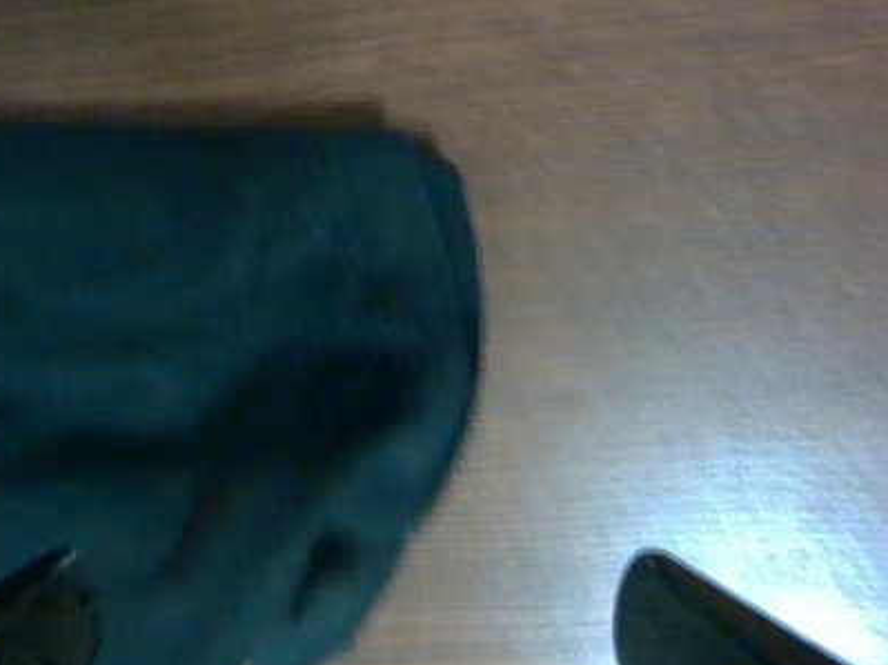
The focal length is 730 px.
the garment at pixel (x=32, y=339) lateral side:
Left.
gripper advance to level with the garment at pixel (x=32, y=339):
0.109 meters.
